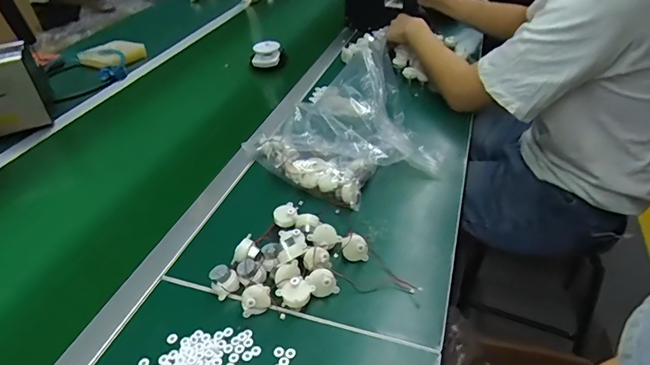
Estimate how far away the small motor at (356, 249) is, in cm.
55.1
